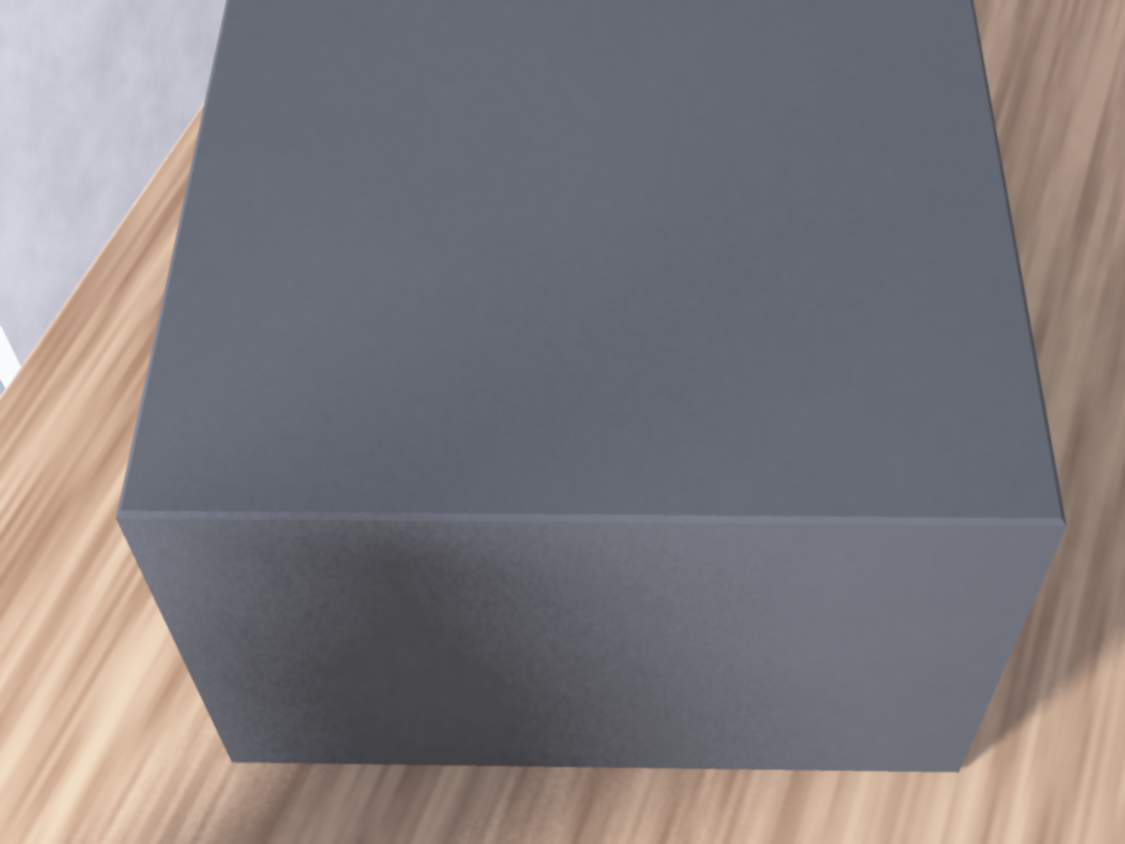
Prompt: Quick one: depth of the spot at pixel (929, 607)? Reply in plain English.
Response: It's about 248 mm away.

Prompt: The box at pixel (595, 387) — depth? Reply in plain English.
Response: Estimated at 243 mm.

Prompt: Judging from the image, how far is the box at pixel (595, 387) from the spot at pixel (671, 740)? Reply in plain English.
Response: roughly 79 mm

Prompt: how far the spot at pixel (929, 607) from the spot at pixel (869, 683)
Reply in plain English.
Response: I'd say 27 mm.

Prompt: Please report the distance between the lens and the spot at pixel (671, 740). Reply in plain English.
Response: It's about 291 mm away.

Prompt: What's the camera depth reading for the spot at pixel (869, 683)? Reply in plain English.
Response: Estimated at 270 mm.

